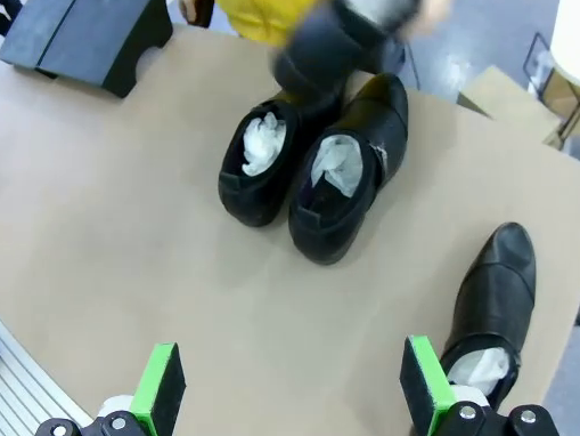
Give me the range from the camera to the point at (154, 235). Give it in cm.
about 52.7 centimeters
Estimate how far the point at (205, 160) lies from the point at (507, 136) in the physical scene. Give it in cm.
about 41.3 centimeters
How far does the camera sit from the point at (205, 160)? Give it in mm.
about 560 millimeters
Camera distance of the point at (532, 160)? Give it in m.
about 0.476 meters
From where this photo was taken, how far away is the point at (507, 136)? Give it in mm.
about 495 millimeters
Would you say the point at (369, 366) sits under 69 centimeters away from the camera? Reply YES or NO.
YES
